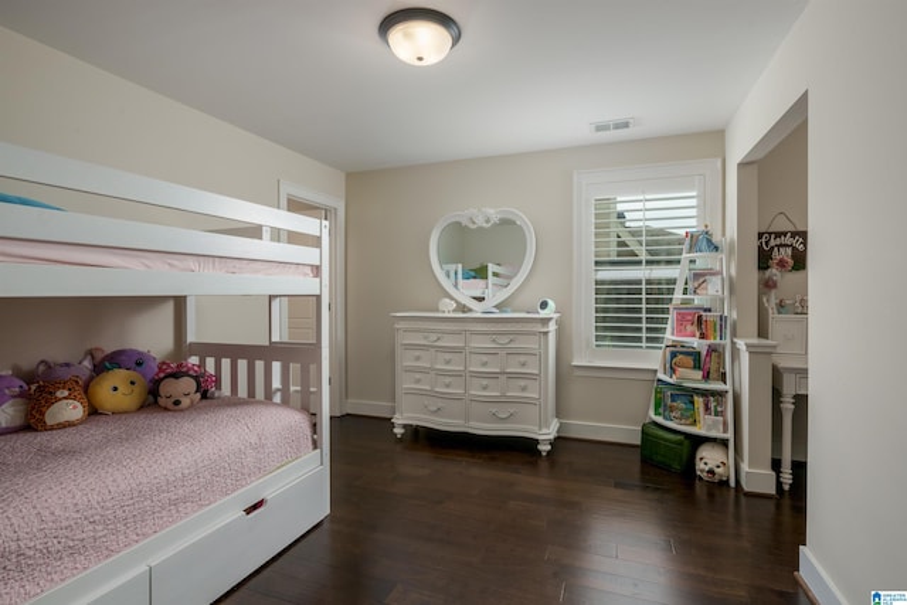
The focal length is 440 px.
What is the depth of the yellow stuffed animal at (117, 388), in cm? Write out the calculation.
Endpoints: (86, 392), (148, 392)
Actual size ≈ 28.7 cm
Apparent size = 148 − 86 = 62 px
Distance = focal length × actual size ÷ apparent size = 440 × 28.7 ÷ 62 = 203.7 cm
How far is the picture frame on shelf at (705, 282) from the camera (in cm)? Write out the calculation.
Endpoints: (687, 282), (723, 282)
Actual size ≈ 23.2 cm
Apparent size = 723 − 687 = 36 px
Distance = focal length × actual size ÷ apparent size = 440 × 23.2 ÷ 36 = 283.6 cm
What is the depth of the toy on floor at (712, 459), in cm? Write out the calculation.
Endpoints: (712, 441), (712, 482)
Actual size ≈ 25.1 cm
Apparent size = 482 − 441 = 41 px
Distance = focal length × actual size ÷ apparent size = 440 × 25.1 ÷ 41 = 269.4 cm
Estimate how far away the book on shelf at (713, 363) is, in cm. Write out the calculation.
Endpoints: (713, 344), (713, 381)
Actual size ≈ 23.9 cm
Apparent size = 381 − 344 = 37 px
Distance = focal length × actual size ÷ apparent size = 440 × 23.9 ÷ 37 = 284.2 cm
